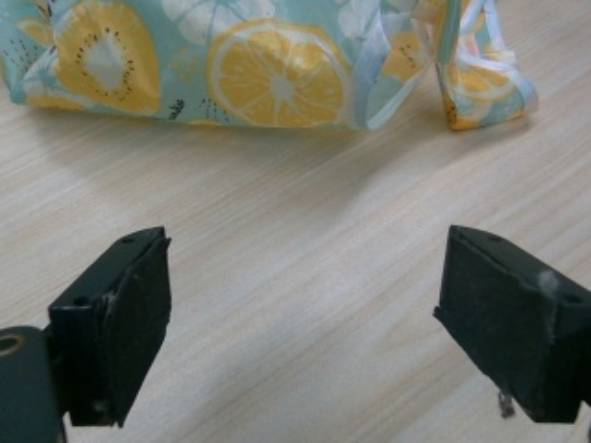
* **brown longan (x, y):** Not visible
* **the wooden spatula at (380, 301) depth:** No wooden spatula in view
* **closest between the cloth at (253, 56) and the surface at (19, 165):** The cloth at (253, 56)
